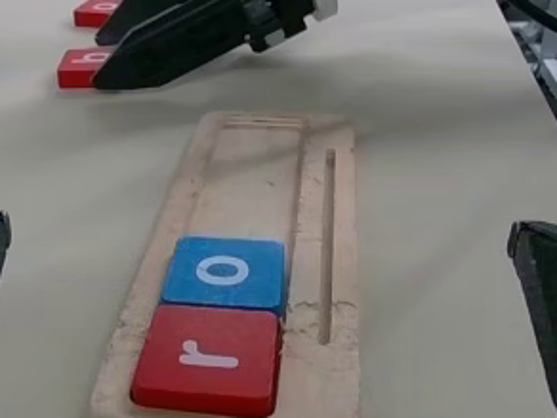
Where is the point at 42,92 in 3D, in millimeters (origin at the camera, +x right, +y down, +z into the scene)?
(-105, -52, 327)

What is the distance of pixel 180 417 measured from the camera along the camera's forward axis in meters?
0.162

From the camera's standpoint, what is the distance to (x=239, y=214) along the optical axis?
0.780 ft

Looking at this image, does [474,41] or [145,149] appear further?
[474,41]

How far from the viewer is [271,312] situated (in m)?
0.186

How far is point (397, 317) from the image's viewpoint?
20.3 centimetres

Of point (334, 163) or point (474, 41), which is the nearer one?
point (334, 163)

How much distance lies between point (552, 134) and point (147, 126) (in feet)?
0.511

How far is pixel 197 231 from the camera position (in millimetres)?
228

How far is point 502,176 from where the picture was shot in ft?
0.888

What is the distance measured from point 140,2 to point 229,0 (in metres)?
0.065

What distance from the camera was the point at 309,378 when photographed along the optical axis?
172 mm

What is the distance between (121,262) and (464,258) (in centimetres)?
10.1

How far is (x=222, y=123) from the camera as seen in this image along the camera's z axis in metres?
0.289

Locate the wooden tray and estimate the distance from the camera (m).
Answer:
(311, 155), 0.268 m

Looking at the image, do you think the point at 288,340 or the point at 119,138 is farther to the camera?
the point at 119,138

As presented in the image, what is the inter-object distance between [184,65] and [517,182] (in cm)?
14.7

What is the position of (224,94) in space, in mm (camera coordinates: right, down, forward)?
(-24, -49, 321)
